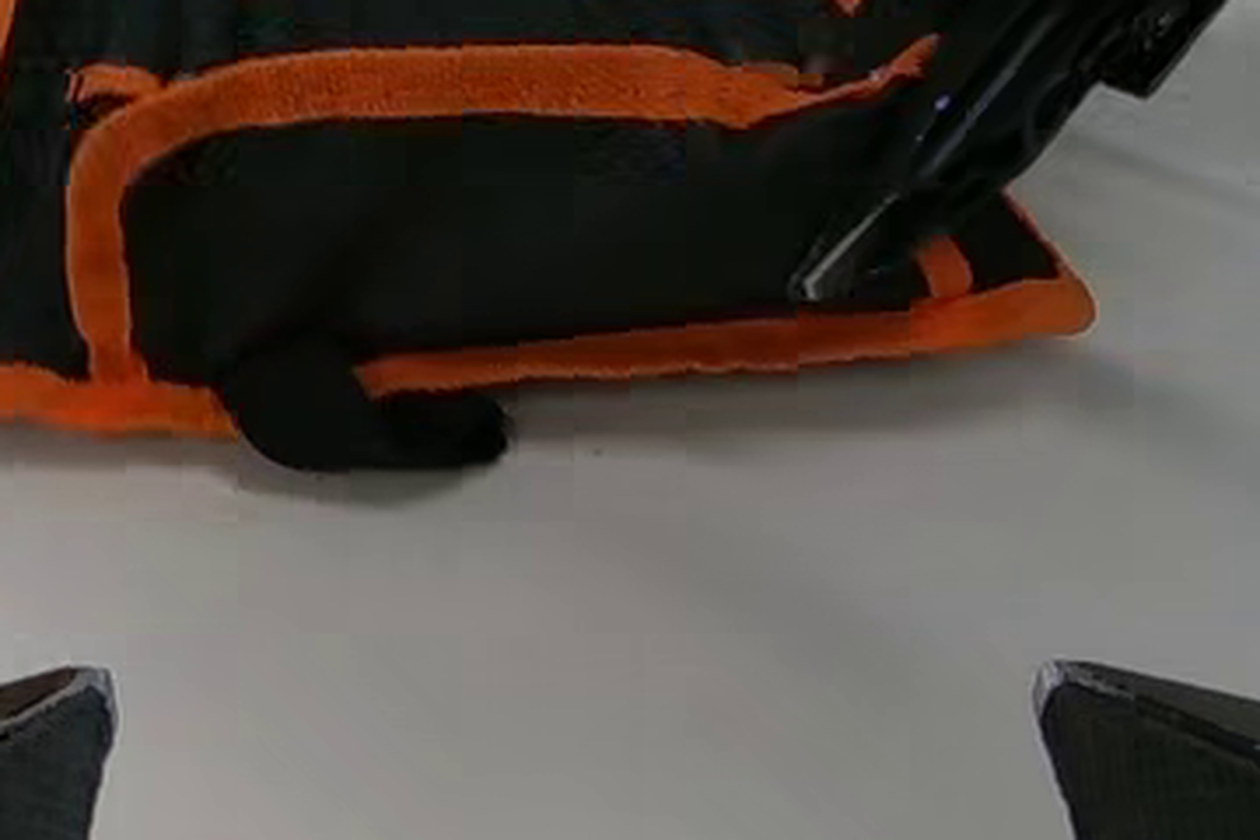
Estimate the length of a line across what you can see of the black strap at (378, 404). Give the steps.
Real span ≈ 4.6 cm
Edges: (225, 404), (498, 404)
Span in the image = 498 - 225 = 273 px
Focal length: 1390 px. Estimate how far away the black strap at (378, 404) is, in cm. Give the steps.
Distance from the camera = focal length * real span / span in the image = 1390 * 4.6 / 273 = 23.4 cm
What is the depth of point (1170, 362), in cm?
25.4
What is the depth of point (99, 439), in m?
0.24
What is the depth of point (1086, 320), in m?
0.24
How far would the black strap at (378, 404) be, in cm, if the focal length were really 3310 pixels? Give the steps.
Distance from the camera = focal length * real span / span in the image = 3310 * 4.6 / 273 = 55.8 cm
